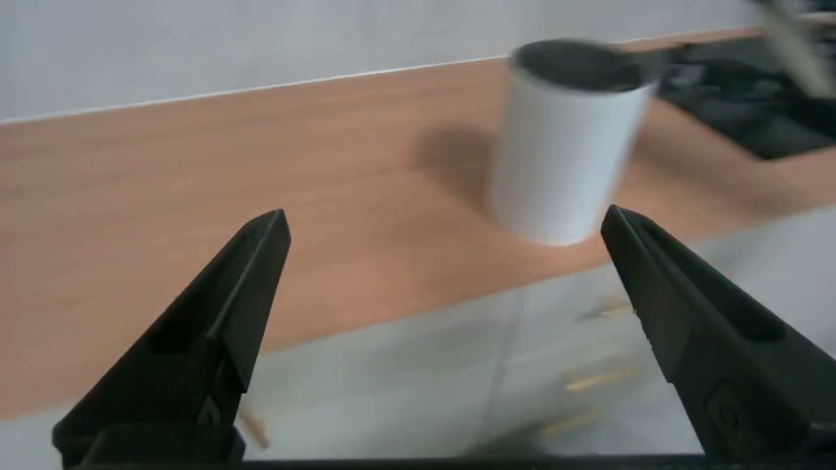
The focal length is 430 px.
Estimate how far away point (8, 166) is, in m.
0.642
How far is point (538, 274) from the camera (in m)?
0.489
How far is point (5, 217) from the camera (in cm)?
56.0
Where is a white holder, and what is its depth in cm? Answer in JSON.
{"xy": [568, 144], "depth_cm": 41.2}
